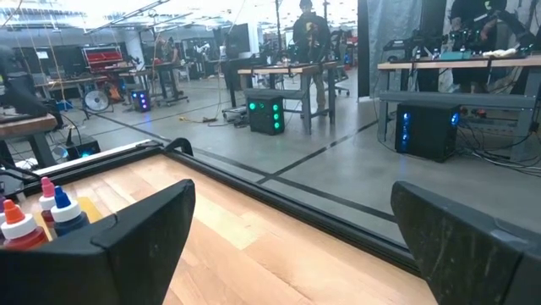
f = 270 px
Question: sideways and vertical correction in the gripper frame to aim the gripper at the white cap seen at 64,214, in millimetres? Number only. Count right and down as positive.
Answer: -254, 126

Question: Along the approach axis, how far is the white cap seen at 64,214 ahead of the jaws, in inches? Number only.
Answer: 7.0

